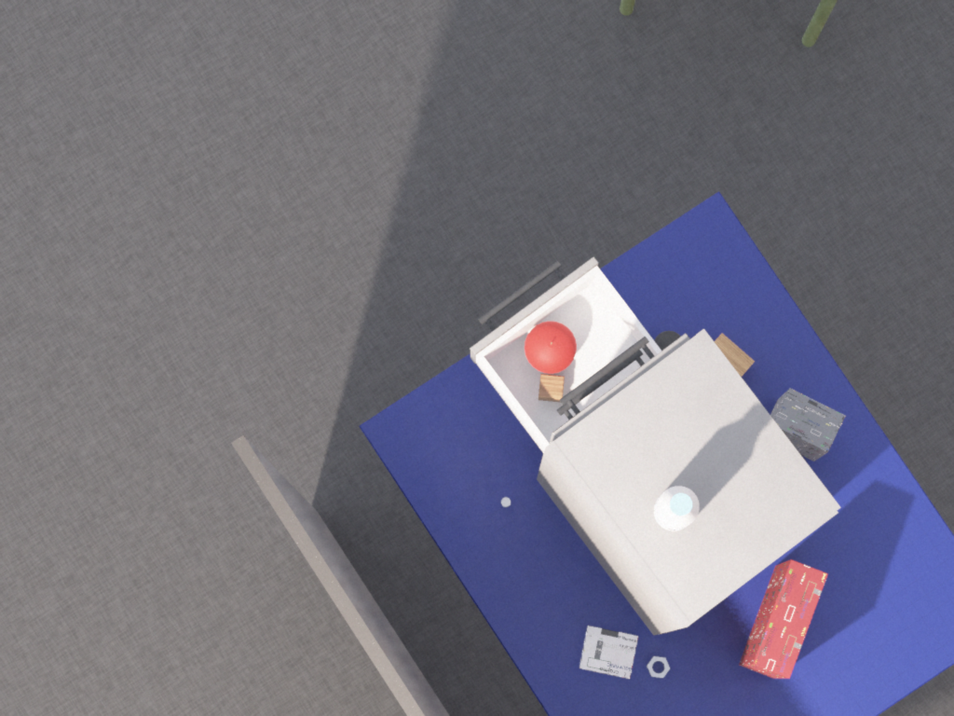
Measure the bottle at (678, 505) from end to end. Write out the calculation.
Real size ~ 6.3 cm
Edges: (660, 524), (692, 492)
Size in the image = sqrt((692 - 660)**2 + (524 - 492)**2) = 45 px
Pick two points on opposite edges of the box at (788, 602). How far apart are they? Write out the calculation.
Real size ~ 17.7 cm
Edges: (763, 673), (803, 564)
Size in the image = sqrt((803 - 763)**2 + (673 - 564)**2) = 116 px
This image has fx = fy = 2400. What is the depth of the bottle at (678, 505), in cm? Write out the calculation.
Depth = focal length * real size / size in the image = 2400 * 6.3 / 45 = 336.0 cm
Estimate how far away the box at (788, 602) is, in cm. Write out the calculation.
Depth = focal length * real size / size in the image = 2400 * 17.7 / 116 = 366.2 cm
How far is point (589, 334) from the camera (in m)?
3.771
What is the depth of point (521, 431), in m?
3.901
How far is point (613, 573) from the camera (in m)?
3.759
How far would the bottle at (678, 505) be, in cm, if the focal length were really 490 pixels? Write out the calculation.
Depth = focal length * real size / size in the image = 490 * 6.3 / 45 = 68.6 cm
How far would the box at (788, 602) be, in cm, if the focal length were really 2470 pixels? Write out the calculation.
Depth = focal length * real size / size in the image = 2470 * 17.7 / 116 = 376.9 cm
